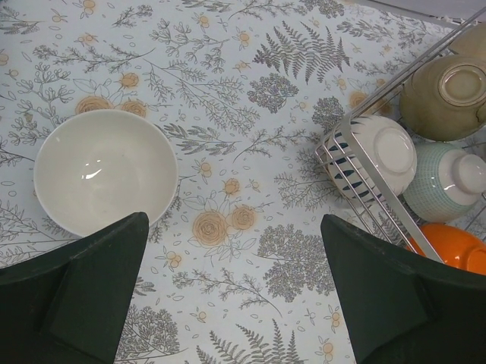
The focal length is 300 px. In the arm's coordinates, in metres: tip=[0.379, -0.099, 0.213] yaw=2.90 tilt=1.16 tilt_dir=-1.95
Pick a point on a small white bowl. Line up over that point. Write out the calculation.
Small white bowl: pixel (105, 167)
Going straight down, the gripper lands at: (183, 244)
Offset right in the picture ≈ -0.087 m
Offset up in the picture ≈ 0.074 m
Picture right, in the arm's axes = (cos(yaw), sin(yaw)) = (cos(2.90), sin(2.90)) = (-0.971, 0.239)
Picture up, in the arm's axes = (-sin(yaw), cos(yaw)) = (-0.239, -0.971)
Move = offset right × picture right + offset up × picture up = -0.087 × (-0.971, 0.239) + 0.074 × (-0.239, -0.971) = (0.067, -0.093) m
Goal = tip + move = (0.379, -0.099) + (0.067, -0.093) = (0.446, -0.192) m
Length of the move = √(0.067² + (-0.093)²) = 0.115 m
Lined up before the move (within 0.02 m)? 0.115 ≥ 0.02, so no
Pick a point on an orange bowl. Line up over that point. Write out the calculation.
Orange bowl: pixel (461, 250)
Going straight down, the gripper lands at: (183, 244)
Offset right in the picture ≈ 0.302 m
Offset up in the picture ≈ -0.005 m
Picture right, in the arm's axes = (cos(yaw), sin(yaw)) = (cos(2.90), sin(2.90)) = (-0.971, 0.239)
Picture up, in the arm's axes = (-sin(yaw), cos(yaw)) = (-0.239, -0.971)
Move = offset right × picture right + offset up × picture up = 0.302 × (-0.971, 0.239) + (-0.005) × (-0.239, -0.971) = (-0.292, 0.077) m
Goal = tip + move = (0.379, -0.099) + (-0.292, 0.077) = (0.087, -0.022) m
Length of the move = √((-0.292)² + 0.077²) = 0.302 m
Lined up before the move (within 0.02 m)? 0.302 ≥ 0.02, so no
